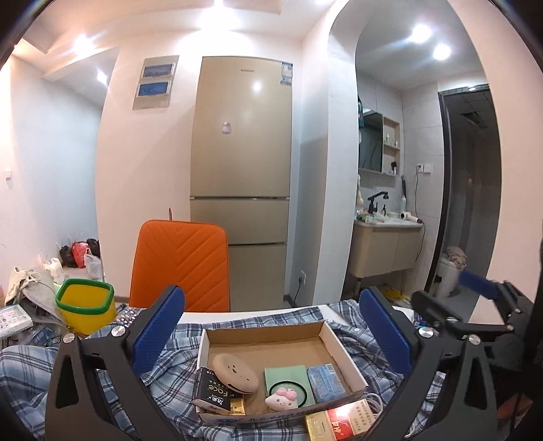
The estimated depth of the pink-and-white plush charm @ (283, 402) from the camera is 207 millimetres.
The blue plaid shirt @ (176, 353) and the black carton @ (212, 395) are 146 millimetres apart.
Checking the round tan puff @ (235, 373) against the washbasin cabinet @ (384, 251), the one with less depth is the round tan puff.
In this image, the depth of the spot at pixel (286, 120) is roughly 1011 millimetres.
Of the two, the open cardboard box @ (324, 334) and the tabletop @ (217, 317), the farther is the tabletop.
Taking depth into account, the open cardboard box @ (324, 334) and the orange chair @ (180, 265) are 486 millimetres apart.
The distance from the camera to the spot at pixel (355, 146) is 1212 millimetres.
